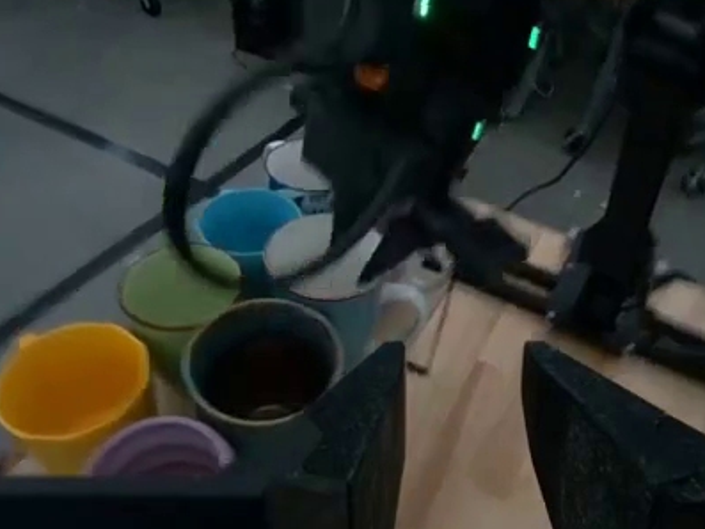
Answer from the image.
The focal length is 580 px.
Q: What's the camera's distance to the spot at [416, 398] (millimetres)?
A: 661 millimetres
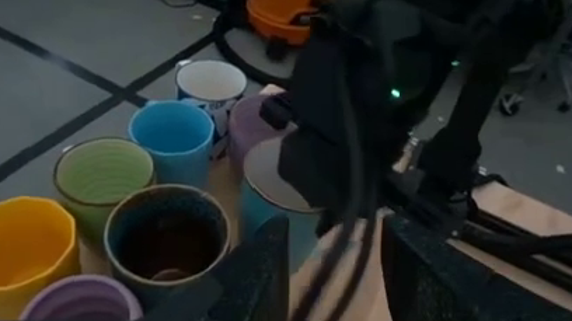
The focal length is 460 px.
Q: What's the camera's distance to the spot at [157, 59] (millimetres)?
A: 2472 millimetres
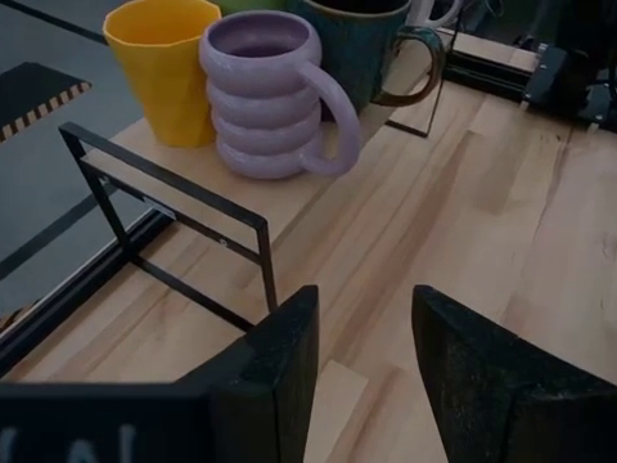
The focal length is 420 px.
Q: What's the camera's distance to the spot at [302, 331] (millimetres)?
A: 78 millimetres
